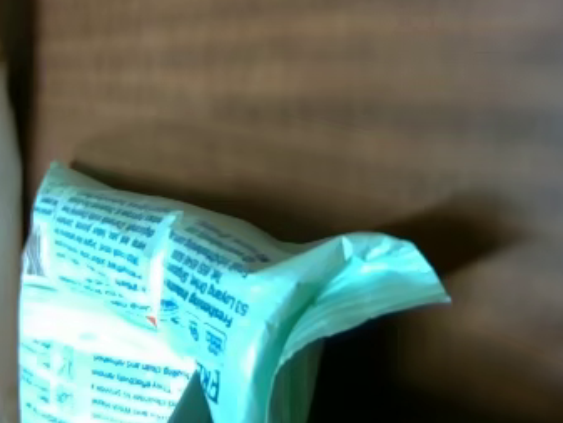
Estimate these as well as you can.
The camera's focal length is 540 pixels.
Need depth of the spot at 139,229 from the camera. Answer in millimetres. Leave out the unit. 99
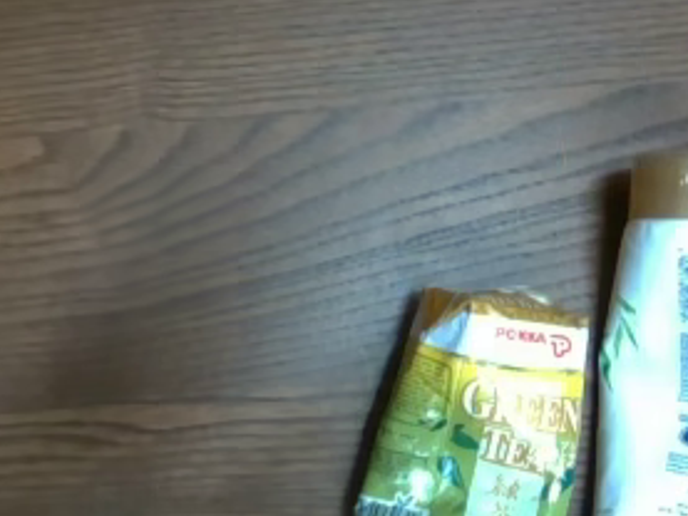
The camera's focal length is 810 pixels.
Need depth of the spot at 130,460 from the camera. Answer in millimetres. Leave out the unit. 342
